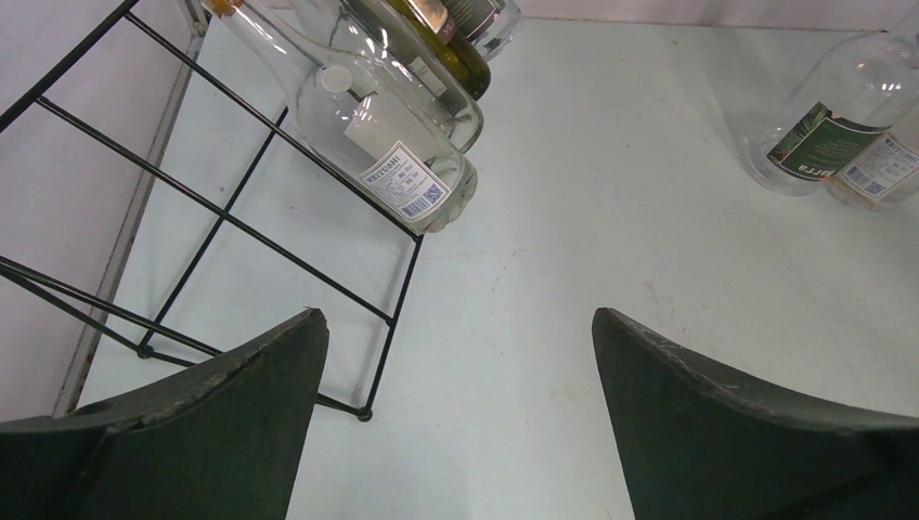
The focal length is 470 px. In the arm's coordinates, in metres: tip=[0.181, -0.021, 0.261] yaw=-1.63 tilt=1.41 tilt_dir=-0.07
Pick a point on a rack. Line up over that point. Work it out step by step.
Rack: at (218, 211)
Going straight down, the gripper lands at: (438, 446)
Error right in the picture ≈ -0.156 m
Error up in the picture ≈ 0.129 m
Picture right, in the arm's axes = (cos(yaw), sin(yaw)) = (cos(-1.63), sin(-1.63)) = (-0.059, -0.998)
Picture up, in the arm's axes = (-sin(yaw), cos(yaw)) = (0.998, -0.059)
Move = error right × picture right + error up × picture up = -0.156 × (-0.059, -0.998) + 0.129 × (0.998, -0.059) = (0.138, 0.148) m
Goal = tip + move = (0.181, -0.021) + (0.138, 0.148) = (0.319, 0.127) m
Length of the move = √(0.138² + 0.148²) = 0.202 m
Lined up before moving (within 0.02 m)? 0.202 ≥ 0.02, so no
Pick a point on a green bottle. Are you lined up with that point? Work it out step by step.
Green bottle: at (455, 61)
Going straight down, the gripper lands at: (438, 446)
Error right in the picture ≈ 0.008 m
Error up in the picture ≈ 0.366 m
Picture right, in the arm's axes = (cos(yaw), sin(yaw)) = (cos(-1.63), sin(-1.63)) = (-0.059, -0.998)
Picture up, in the arm's axes = (-sin(yaw), cos(yaw)) = (0.998, -0.059)
Move = error right × picture right + error up × picture up = 0.008 × (-0.059, -0.998) + 0.366 × (0.998, -0.059) = (0.365, -0.030) m
Goal = tip + move = (0.181, -0.021) + (0.365, -0.030) = (0.546, -0.051) m
Length of the move = √(0.365² + (-0.030)²) = 0.366 m
Lined up (within 0.02 m)? 0.366 ≥ 0.02, so no
